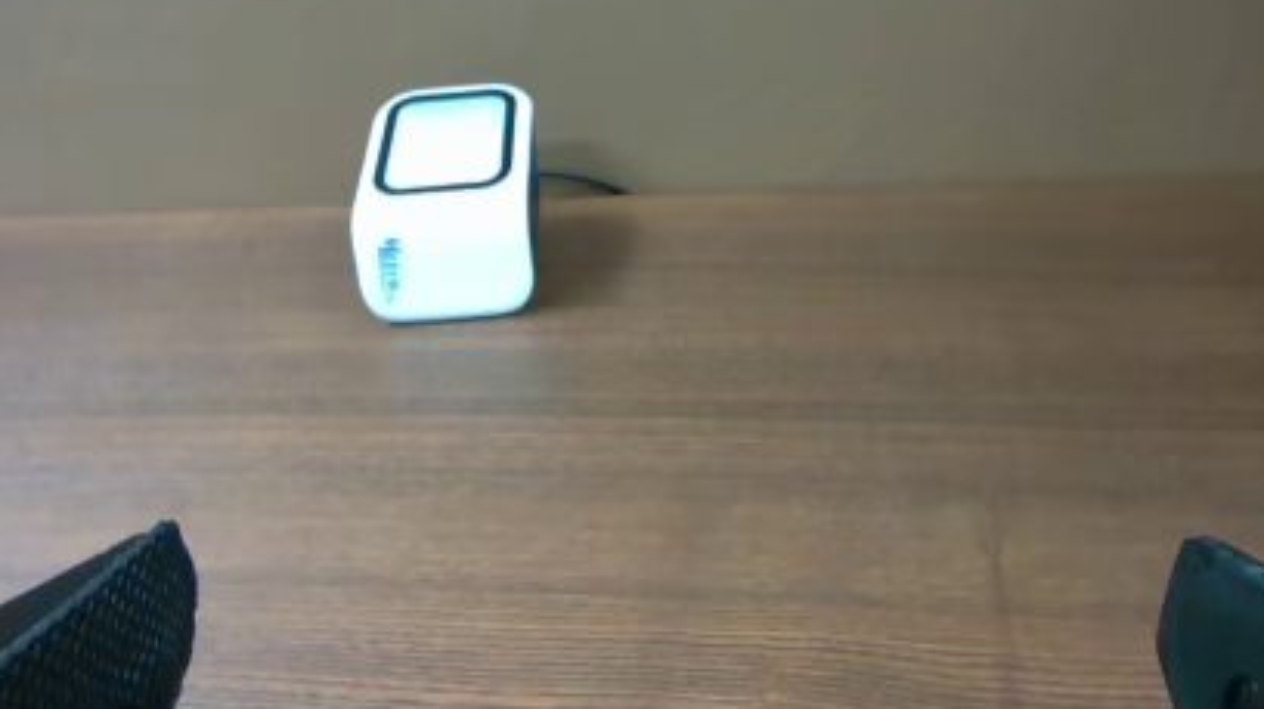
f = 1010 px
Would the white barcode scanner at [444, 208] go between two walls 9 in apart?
Yes
